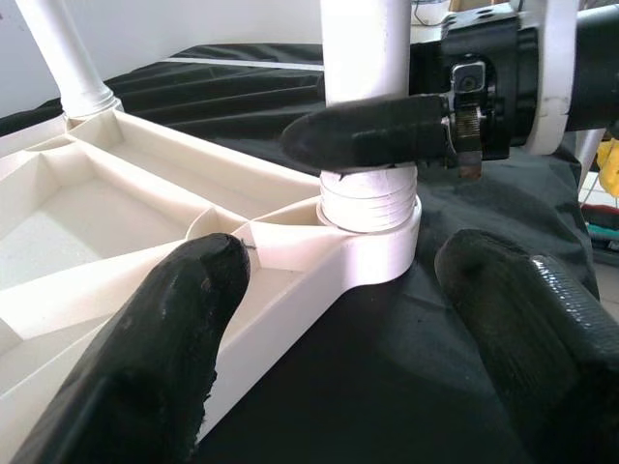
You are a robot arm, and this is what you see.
(1) which one is more distant the socket @ (372,253) or the point at (252,103)
Solution: point at (252,103)
(2) At what distance from the camera does the point at (253,394) appear, in centimetres? Digits only.
Solution: 18.3
(3) The point at (467,174) — depth, in centimetres? Digits only.
Solution: 16.2
(4) When you look at this photo, can you tell me which of the two, the point at (368,78) or the point at (65,151), is positioned farther away from the camera that took it?
Solution: point at (65,151)
(5) Is the point at (365,390) less than 30 centimeters out from the lens? True or false?
Solution: true
(6) Camera distance of the point at (178,138), in centimetres? Digits only.
Solution: 32.8
